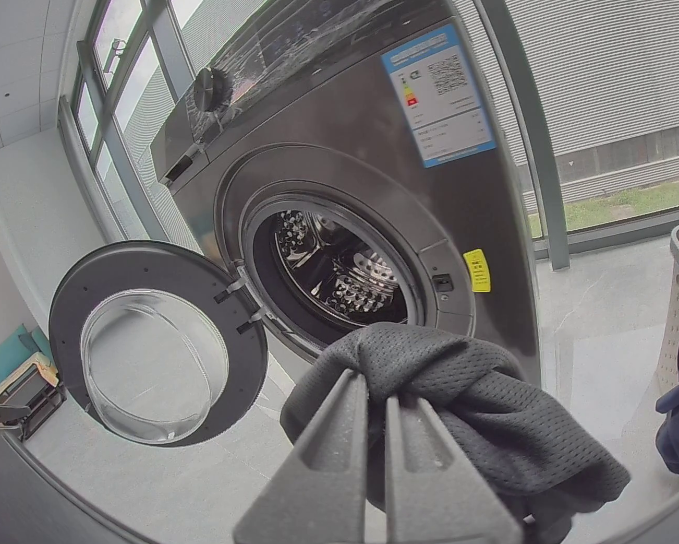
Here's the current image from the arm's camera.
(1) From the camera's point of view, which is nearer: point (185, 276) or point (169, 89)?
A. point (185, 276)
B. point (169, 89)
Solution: A
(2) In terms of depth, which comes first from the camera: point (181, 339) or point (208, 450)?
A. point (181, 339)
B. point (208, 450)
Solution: A
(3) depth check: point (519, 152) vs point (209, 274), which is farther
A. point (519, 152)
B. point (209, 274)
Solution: A
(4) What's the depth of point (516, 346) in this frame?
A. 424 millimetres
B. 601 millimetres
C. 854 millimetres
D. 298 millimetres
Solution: D
